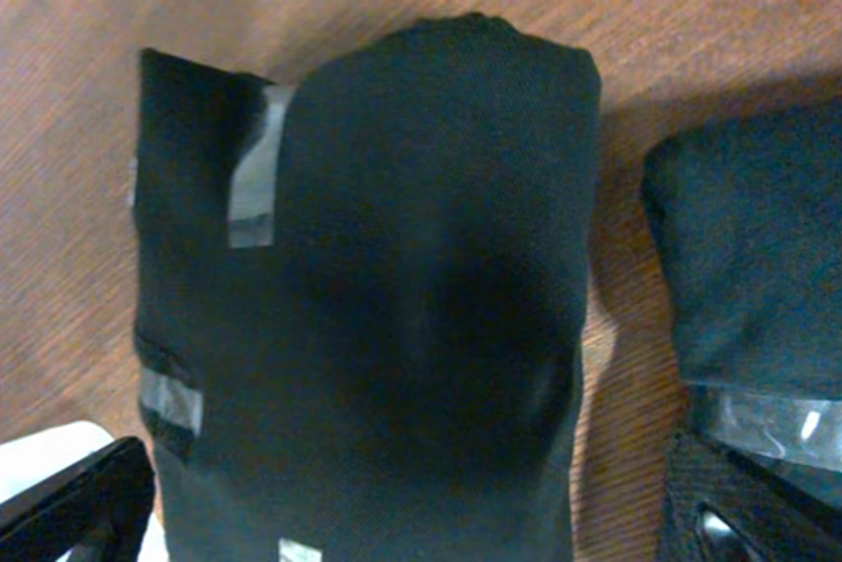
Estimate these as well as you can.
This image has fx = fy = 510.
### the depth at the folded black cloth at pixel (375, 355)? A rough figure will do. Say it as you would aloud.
One hundred twenty-one millimetres.

